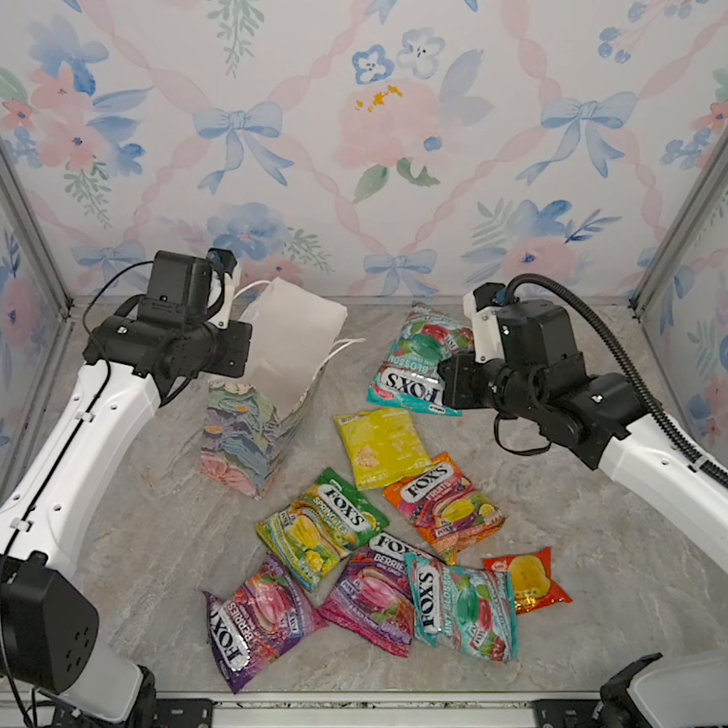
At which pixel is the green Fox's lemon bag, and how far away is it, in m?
(311, 539), 0.883 m
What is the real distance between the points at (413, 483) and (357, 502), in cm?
9.5
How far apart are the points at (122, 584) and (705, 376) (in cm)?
103.8
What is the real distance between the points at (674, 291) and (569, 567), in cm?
61.3
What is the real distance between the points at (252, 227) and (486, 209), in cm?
43.4
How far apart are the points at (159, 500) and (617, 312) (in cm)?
95.2
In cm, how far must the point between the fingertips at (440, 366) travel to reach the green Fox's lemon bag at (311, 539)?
31.5
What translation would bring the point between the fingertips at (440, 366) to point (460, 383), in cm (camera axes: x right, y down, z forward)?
0.1, 1.9, -10.6
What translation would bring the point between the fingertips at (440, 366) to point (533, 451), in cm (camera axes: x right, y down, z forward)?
7.5, 9.3, -13.3
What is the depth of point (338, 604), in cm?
83.7
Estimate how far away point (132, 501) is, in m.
0.96
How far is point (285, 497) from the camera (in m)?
0.96
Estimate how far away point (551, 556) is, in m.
0.89
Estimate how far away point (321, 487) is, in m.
0.95
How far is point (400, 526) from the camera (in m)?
0.93
